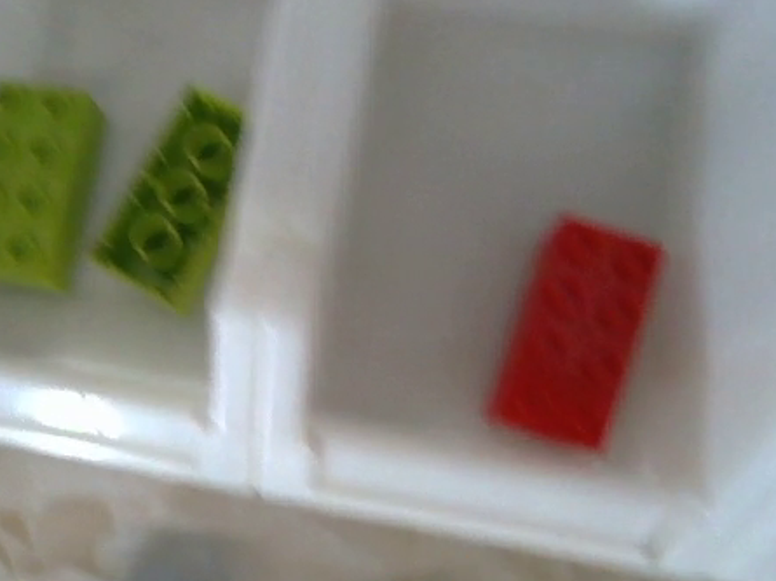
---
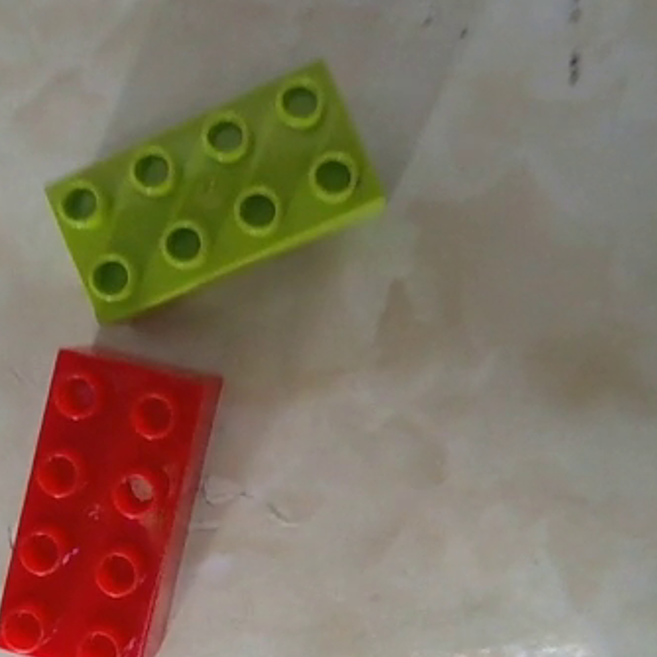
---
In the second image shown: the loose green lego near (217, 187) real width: 32 millimetres.
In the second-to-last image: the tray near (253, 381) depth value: 159 millimetres.
